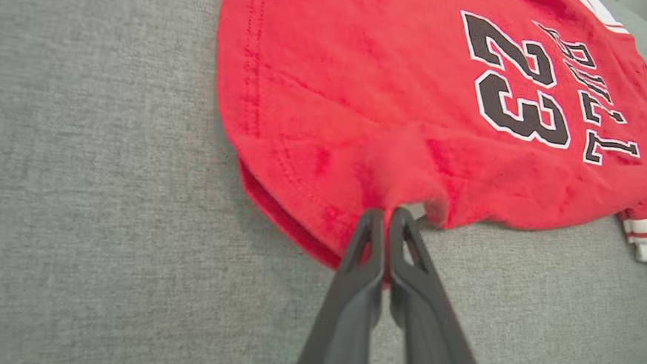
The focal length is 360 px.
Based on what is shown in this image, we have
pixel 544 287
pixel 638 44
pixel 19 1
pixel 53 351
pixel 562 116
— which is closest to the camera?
pixel 53 351

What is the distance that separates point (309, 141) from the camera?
155 mm

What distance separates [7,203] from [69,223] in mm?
18

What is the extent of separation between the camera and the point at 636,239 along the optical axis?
217mm

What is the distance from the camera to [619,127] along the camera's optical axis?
0.247 metres

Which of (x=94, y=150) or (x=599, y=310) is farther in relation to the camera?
(x=599, y=310)

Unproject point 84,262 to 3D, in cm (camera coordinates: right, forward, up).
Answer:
(-7.4, 12.1, -2.5)

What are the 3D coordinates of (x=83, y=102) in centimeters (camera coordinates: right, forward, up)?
(-8.1, 13.4, 2.7)

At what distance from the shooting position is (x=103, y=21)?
5.73 inches

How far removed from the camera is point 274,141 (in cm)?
14.7

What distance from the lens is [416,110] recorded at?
0.589ft

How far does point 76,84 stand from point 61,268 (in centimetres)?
6.2

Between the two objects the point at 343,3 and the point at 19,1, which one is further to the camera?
the point at 343,3

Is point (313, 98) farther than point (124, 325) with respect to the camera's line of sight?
Yes

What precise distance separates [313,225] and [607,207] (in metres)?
0.194

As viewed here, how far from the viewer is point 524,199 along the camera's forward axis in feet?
0.609

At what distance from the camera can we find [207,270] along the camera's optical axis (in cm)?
13.1

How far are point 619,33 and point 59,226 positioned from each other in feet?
1.525

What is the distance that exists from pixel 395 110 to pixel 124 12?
0.117m

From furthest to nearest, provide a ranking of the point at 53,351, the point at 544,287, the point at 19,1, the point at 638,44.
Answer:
the point at 638,44, the point at 544,287, the point at 19,1, the point at 53,351

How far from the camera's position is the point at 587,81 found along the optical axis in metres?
0.254

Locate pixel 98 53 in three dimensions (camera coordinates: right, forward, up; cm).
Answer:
(-8.0, 14.1, 4.6)

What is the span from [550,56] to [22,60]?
29.4 cm
